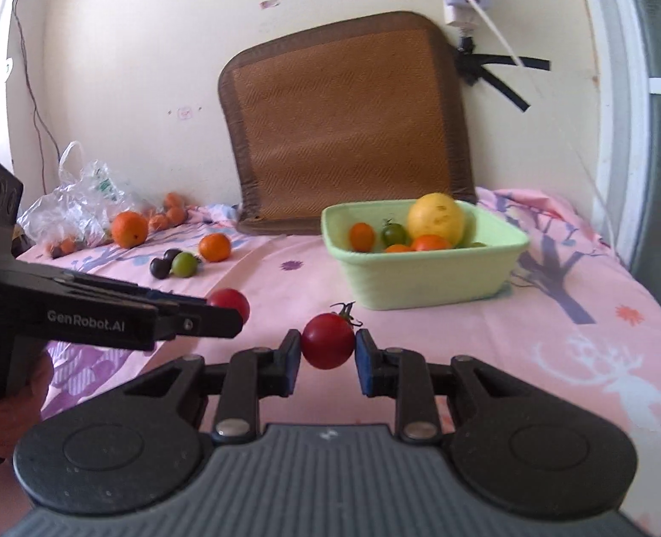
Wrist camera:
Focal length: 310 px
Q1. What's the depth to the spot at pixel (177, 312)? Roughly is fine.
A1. 14 centimetres

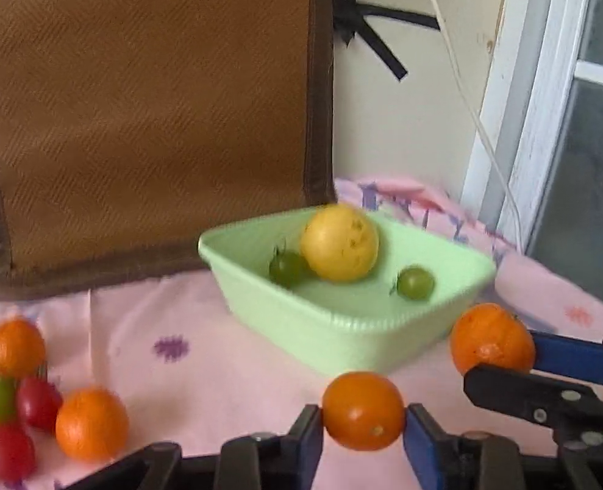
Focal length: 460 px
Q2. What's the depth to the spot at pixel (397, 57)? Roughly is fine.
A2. 53 centimetres

